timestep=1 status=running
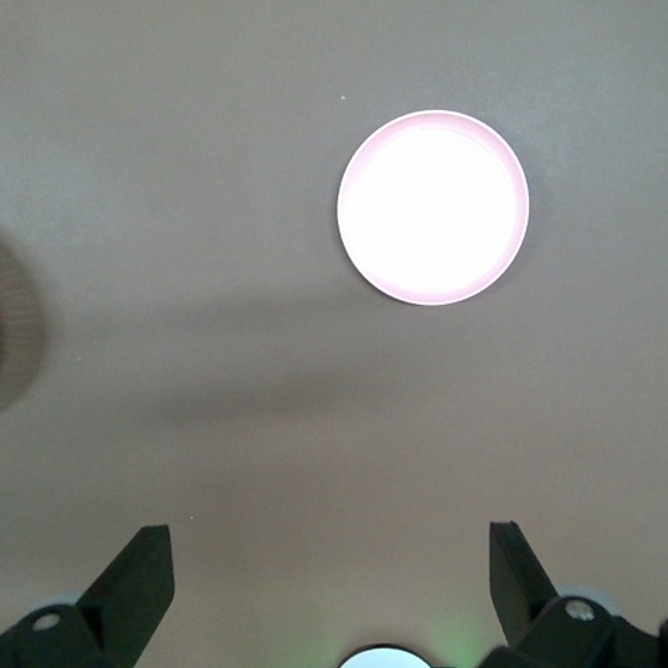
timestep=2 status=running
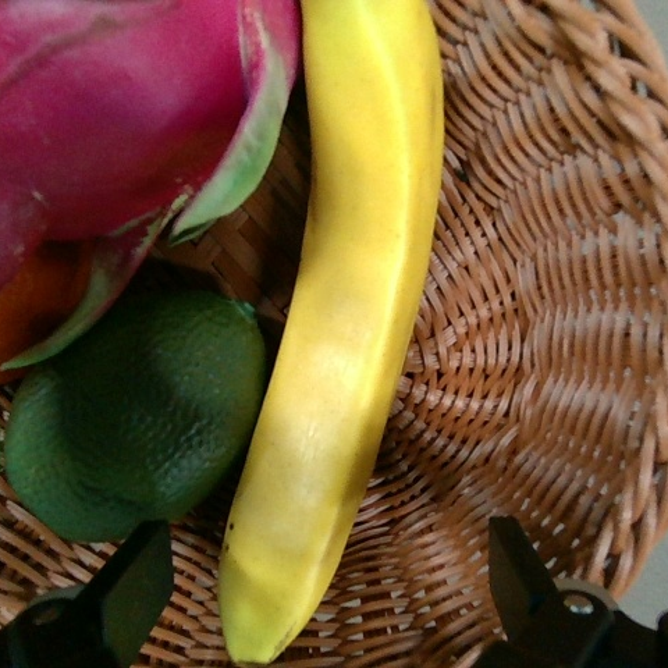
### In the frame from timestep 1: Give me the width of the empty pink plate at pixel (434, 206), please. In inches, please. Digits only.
7.8

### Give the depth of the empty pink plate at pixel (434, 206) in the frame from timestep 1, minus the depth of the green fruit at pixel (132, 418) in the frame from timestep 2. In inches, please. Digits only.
17.0

